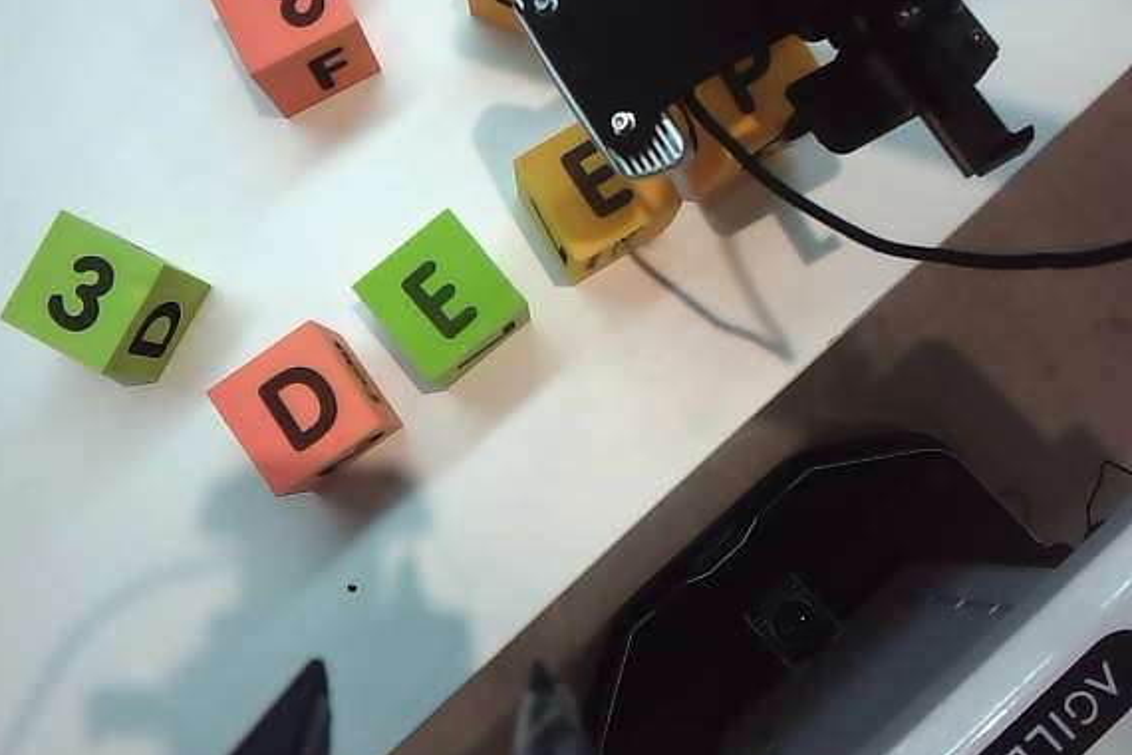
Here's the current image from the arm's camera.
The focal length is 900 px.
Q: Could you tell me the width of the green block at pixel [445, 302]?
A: 4.9cm or so.
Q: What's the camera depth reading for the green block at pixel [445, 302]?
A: About 35.6cm.
